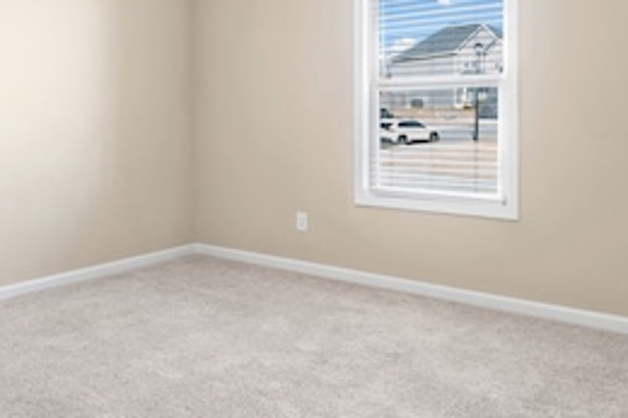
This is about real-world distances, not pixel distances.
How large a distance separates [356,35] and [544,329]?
2.09 meters

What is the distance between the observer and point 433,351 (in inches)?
132

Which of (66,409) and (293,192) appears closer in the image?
(66,409)

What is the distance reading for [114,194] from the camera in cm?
452

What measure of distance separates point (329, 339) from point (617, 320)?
1.51 metres

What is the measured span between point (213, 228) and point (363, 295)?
1.49 m

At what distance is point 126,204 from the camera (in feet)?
15.2

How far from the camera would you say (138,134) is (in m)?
4.67

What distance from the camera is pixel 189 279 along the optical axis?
449 cm

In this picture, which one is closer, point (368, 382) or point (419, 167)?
point (368, 382)

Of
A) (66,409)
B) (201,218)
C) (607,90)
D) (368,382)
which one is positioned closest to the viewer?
(66,409)

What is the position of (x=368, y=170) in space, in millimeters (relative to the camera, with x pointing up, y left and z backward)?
(280, -323, -4514)

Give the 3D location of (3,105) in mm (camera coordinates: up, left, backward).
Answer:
(639, 1925, -3655)

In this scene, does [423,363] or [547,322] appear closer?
[423,363]

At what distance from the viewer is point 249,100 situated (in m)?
4.86

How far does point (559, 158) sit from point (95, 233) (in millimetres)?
2939

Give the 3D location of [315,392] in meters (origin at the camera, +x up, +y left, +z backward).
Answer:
(-0.74, 0.03, -2.78)

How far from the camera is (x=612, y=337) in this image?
12.3 feet

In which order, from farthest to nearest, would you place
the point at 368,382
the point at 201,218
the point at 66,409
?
the point at 201,218 → the point at 368,382 → the point at 66,409

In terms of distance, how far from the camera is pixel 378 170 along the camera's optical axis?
451 cm

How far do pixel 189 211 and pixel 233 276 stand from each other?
0.89 metres

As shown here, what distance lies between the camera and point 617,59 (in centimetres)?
364

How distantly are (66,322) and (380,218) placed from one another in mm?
2128
